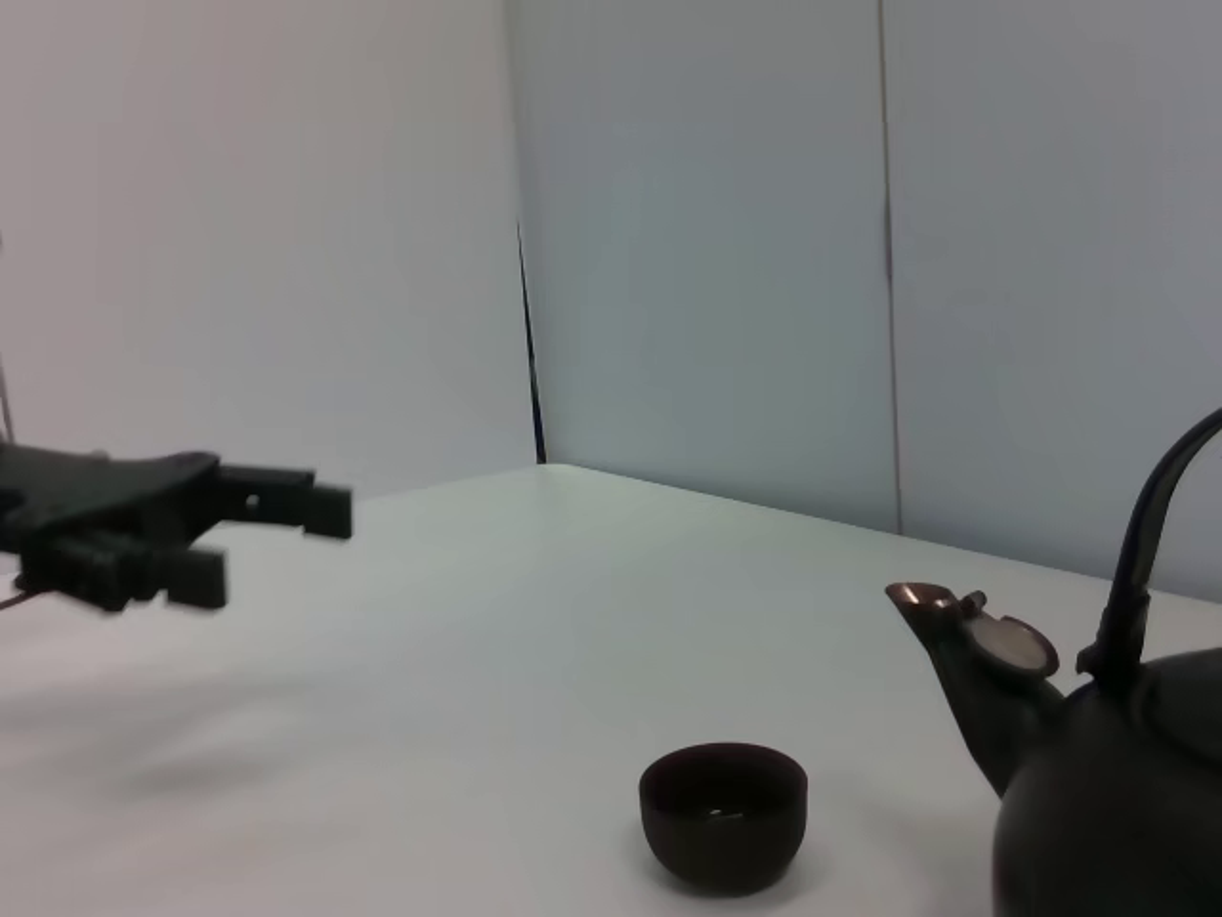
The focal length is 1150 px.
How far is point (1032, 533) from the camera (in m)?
0.64
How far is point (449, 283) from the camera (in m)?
0.94
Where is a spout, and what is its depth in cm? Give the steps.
Position in the image: (995, 663)
Endpoints: (944, 691), (1042, 639)
Apparent size = sqrt((1042 - 944)**2 + (691 - 639)**2) = 111 px
Real size ~ 2.9 cm
Depth = focal length * real size / apparent size = 1150 * 2.9 / 111 = 30.0 cm
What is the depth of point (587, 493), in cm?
88.9
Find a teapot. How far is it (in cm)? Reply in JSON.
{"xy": [1104, 774], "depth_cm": 24.6}
